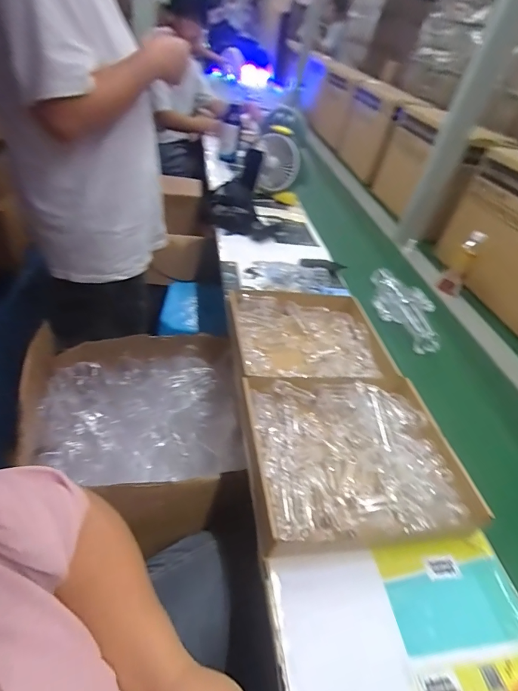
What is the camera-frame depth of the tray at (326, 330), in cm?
81.3
